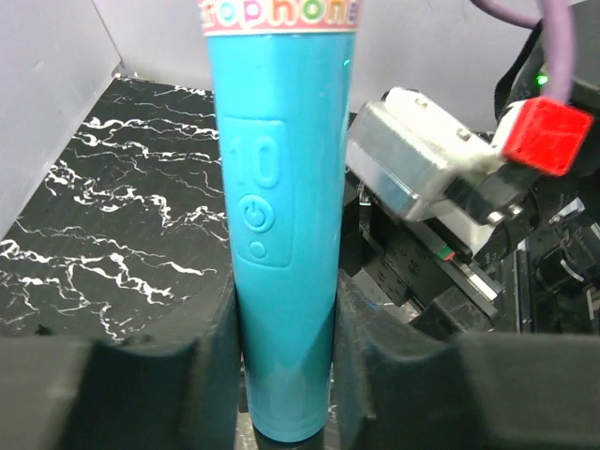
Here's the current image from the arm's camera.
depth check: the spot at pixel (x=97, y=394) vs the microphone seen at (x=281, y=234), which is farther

Looks like the microphone seen at (x=281, y=234).

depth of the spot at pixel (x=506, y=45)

520 mm.

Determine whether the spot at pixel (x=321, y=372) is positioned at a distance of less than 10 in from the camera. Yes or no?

Yes

